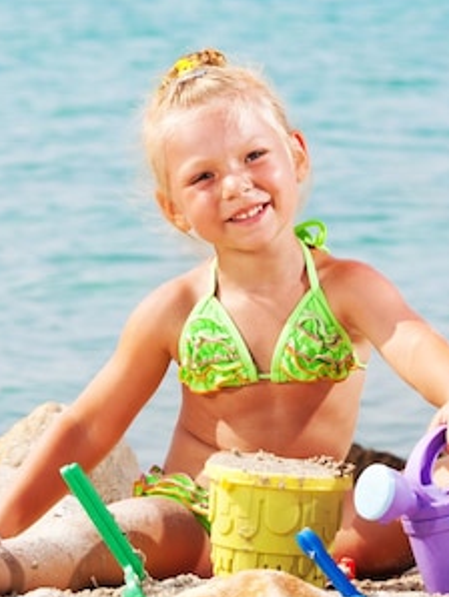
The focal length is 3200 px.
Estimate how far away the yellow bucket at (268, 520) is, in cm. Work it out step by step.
Opposite edges: (201, 478), (352, 478)
Physical size ≈ 26.3 cm
Apparent size = 352 - 201 = 151 px
Depth = focal length * physical size / apparent size = 3200 * 26.3 / 151 = 557.4 cm
